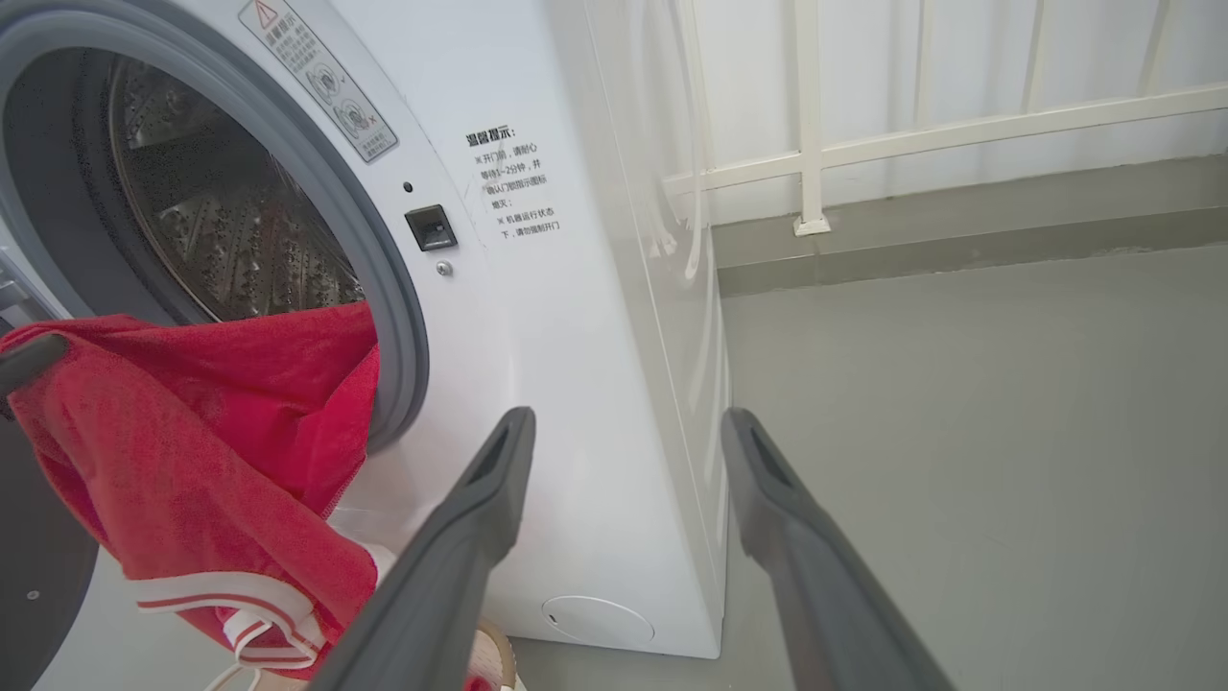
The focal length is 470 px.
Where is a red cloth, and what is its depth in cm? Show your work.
Pixel: (198, 423)
Edge pixels: (187, 327), (203, 631)
Size in pixels = sqrt((203 - 187)**2 + (631 - 327)**2) = 304 px
Actual size ~ 17.6 cm
Distance from the camera = focal length * actual size / size in pixels = 470 * 17.6 / 304 = 27.2 cm
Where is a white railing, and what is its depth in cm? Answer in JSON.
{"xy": [932, 137], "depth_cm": 82.2}
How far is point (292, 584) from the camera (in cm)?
26.6
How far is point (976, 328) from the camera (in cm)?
72.7
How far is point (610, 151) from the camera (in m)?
0.211
